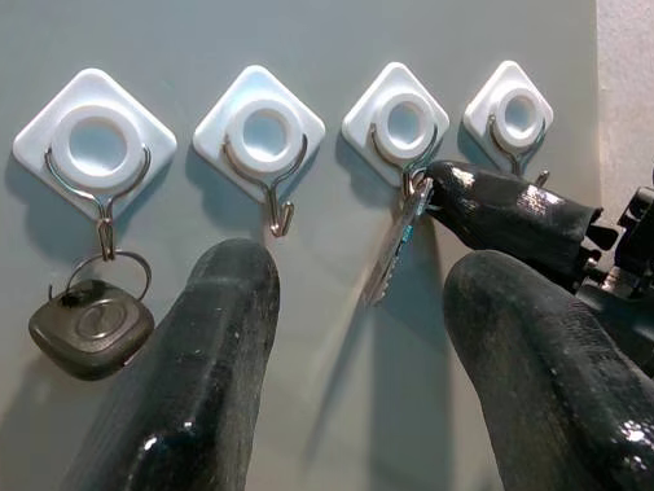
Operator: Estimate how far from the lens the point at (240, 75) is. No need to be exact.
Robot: I'd estimate 19 cm.
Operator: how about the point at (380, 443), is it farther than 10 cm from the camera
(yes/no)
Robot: yes
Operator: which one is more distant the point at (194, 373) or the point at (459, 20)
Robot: My answer is the point at (459, 20).
